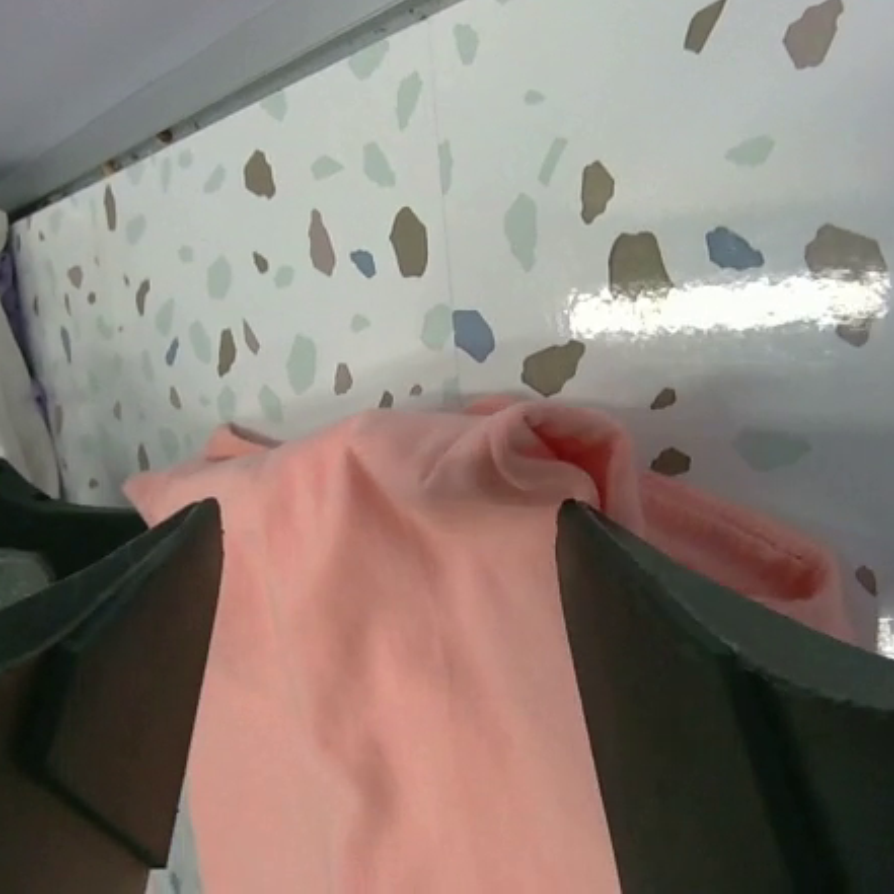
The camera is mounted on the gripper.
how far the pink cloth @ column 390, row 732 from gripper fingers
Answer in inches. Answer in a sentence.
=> The pink cloth @ column 390, row 732 is located 3.3 inches from the end effector's fingertips.
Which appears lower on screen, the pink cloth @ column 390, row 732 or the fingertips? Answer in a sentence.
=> In the photo, the pink cloth @ column 390, row 732 appears lower than the fingertips.
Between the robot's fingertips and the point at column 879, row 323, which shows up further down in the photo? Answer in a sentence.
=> The robot's fingertips are further down in the photo.
